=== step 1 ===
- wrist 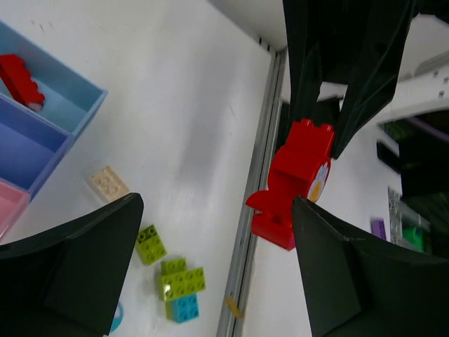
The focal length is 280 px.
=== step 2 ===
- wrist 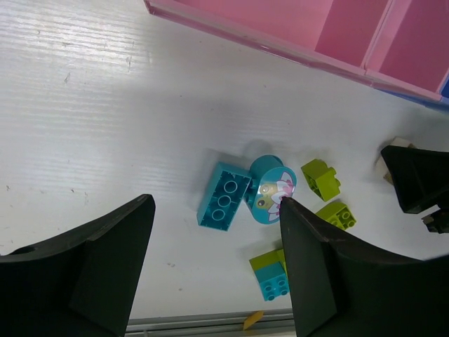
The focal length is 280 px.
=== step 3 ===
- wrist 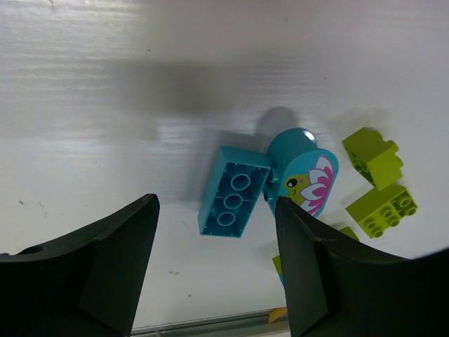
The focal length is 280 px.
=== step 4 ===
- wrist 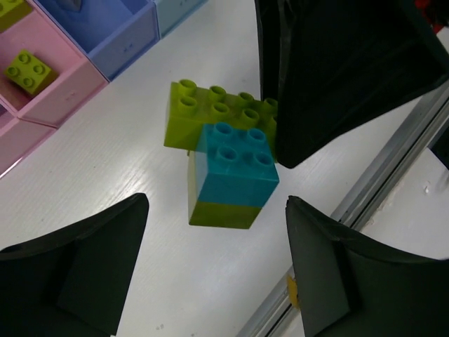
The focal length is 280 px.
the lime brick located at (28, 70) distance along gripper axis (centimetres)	16.4
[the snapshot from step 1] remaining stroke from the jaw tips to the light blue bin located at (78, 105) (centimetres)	22.6
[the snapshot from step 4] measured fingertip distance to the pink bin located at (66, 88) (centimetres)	18.5
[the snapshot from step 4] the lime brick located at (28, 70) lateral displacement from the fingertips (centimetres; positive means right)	-18.9
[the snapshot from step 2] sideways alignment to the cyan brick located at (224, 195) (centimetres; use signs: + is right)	+0.6
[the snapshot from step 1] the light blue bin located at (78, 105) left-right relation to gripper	left
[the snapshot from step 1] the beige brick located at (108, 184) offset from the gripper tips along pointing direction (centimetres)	13.3
